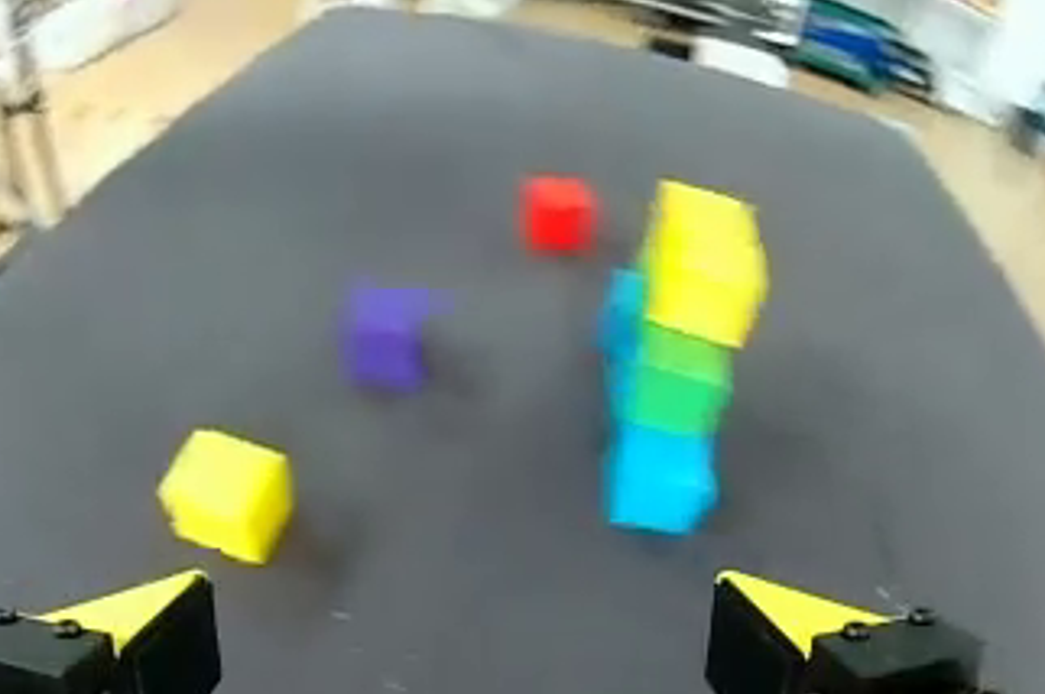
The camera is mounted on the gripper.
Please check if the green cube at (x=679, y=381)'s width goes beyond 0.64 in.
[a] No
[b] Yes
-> b
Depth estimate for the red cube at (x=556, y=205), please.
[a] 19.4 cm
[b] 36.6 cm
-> b
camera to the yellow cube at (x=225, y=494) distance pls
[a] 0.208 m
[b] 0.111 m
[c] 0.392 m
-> a
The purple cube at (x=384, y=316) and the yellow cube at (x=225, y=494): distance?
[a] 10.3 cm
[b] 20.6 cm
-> a
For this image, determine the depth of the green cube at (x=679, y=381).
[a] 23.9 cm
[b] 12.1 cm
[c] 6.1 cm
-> a
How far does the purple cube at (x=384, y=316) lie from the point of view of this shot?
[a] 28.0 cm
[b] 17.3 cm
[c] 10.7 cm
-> a
